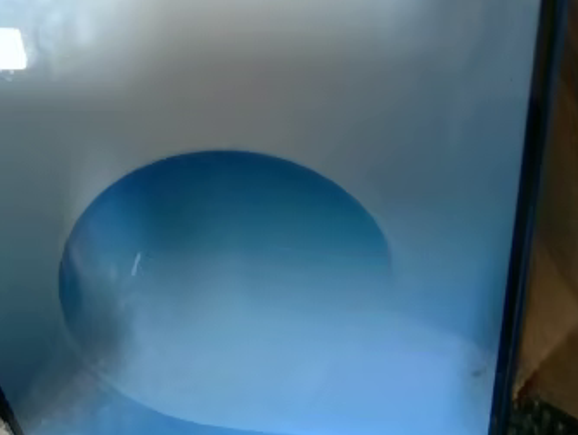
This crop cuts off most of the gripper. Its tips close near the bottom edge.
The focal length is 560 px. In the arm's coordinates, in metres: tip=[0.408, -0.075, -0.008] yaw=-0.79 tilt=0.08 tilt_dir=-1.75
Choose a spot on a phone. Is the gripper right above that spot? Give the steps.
Phone: at (194, 111)
Going straight down, the gripper lands at: (233, 426)
Error right in the picture ≈ -0.005 m
Error up in the picture ≈ 0.057 m
Picture right, in the arm's axes = (cos(yaw), sin(yaw)) = (cos(-0.79), sin(-0.79)) = (0.704, -0.710)
Picture up, in the arm's axes = (-sin(yaw), cos(yaw)) = (0.710, 0.704)
Move = error right * picture right + error up * picture up = -0.005 * (0.704, -0.710) + 0.057 * (0.710, 0.704) = (0.037, 0.044) m
Goal = tip + move = (0.408, -0.075) + (0.037, 0.044) = (0.445, -0.031) m
Distance to move = sqrt(0.037^2 + 0.044^2) = 0.057 m
Lined up (within 0.02 m)? 0.057 >= 0.02, so no
